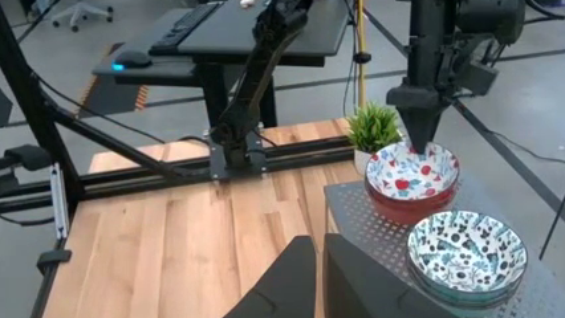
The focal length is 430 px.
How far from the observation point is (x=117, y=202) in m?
0.922

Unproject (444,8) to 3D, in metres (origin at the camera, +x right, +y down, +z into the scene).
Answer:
(0.199, -0.184, 0.537)

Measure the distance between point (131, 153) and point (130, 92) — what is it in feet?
8.328

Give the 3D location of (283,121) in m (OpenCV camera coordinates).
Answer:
(0.004, -0.238, 2.760)

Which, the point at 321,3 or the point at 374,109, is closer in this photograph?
the point at 374,109

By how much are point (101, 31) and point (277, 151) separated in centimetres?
401.0

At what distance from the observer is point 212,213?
2.872 ft

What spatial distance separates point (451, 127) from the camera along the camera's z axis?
2.596 m

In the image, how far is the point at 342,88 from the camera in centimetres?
306.9

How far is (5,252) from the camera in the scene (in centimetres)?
199.9

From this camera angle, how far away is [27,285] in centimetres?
182.9

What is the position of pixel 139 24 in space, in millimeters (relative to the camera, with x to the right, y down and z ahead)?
(-1448, -1363, 4409)

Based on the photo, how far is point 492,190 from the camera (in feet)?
6.970

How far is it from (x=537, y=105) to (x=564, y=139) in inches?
15.39

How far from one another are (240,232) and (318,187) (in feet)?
0.659

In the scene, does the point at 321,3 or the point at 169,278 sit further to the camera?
the point at 321,3

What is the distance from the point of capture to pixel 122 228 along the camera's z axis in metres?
0.856

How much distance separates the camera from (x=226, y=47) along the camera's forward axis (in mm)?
1201

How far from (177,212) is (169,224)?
0.036m

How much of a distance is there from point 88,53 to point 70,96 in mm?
834

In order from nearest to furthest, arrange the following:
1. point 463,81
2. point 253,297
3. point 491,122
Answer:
point 253,297, point 463,81, point 491,122

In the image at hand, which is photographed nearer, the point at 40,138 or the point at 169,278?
the point at 169,278

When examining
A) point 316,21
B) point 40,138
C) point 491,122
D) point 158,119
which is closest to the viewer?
point 40,138
